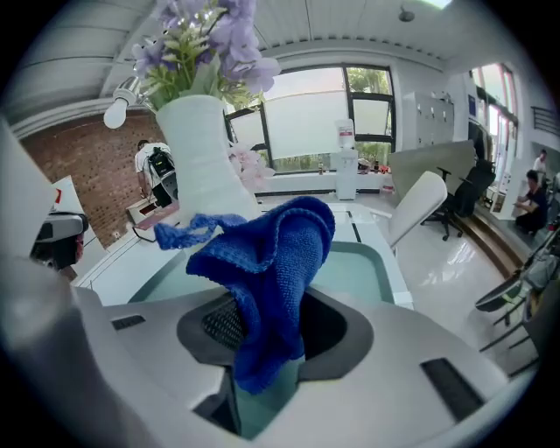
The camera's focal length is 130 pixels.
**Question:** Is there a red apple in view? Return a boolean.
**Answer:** False

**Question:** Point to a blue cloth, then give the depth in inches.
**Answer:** <262, 262>, 3.2 inches

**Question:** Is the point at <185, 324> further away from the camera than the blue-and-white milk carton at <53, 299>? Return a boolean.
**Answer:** Can't see any blue-and-white milk carton

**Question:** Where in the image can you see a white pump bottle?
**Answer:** No white pump bottle in view

